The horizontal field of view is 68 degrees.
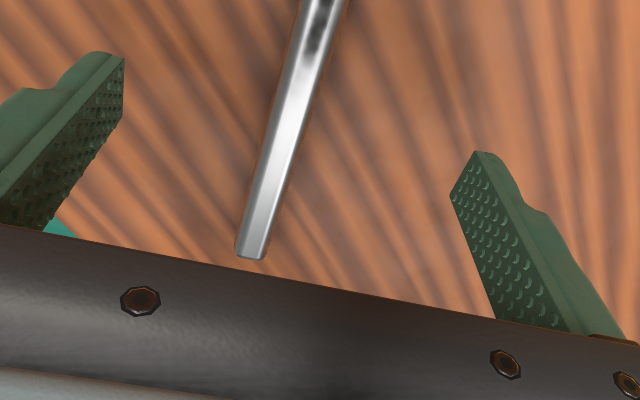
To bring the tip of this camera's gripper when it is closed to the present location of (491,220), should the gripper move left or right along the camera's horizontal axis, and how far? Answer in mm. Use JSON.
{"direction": "right", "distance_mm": 55}

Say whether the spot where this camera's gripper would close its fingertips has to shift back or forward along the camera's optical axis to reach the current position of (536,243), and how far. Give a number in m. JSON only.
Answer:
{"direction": "back", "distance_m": 0.032}

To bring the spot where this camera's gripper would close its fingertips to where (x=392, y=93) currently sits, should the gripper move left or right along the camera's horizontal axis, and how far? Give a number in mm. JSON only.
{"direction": "right", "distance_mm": 34}

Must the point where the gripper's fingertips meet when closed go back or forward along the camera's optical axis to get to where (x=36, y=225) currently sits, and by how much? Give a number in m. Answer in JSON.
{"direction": "back", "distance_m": 0.052}

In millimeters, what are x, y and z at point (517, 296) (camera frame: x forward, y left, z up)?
(115, -48, -24)

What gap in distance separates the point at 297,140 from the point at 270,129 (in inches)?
0.44

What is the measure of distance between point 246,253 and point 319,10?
113mm

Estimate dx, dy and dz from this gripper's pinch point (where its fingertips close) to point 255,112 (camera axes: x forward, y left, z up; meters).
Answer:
(0.040, 0.021, 0.014)

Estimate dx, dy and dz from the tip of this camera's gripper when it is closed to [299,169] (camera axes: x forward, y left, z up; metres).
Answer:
(0.057, 0.004, -0.008)

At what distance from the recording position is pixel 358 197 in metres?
0.218

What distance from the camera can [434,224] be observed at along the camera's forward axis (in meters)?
0.228

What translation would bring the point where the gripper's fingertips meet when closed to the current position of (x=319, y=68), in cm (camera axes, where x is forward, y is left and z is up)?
(1.3, -0.5, 2.4)

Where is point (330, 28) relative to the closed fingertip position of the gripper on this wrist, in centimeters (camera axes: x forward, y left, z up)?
(0.4, -0.9, 3.5)

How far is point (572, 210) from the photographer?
0.223 m

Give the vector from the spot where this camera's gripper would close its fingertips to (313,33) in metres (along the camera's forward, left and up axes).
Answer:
(0.005, -0.003, 0.034)

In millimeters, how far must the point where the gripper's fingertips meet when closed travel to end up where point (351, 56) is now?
45

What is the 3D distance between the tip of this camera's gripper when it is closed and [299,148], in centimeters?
3.4

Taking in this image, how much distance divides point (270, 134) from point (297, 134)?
1.0cm

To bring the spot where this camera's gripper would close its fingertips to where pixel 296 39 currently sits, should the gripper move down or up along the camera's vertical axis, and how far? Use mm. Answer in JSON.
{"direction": "up", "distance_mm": 32}

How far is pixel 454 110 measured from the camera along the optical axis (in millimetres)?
191
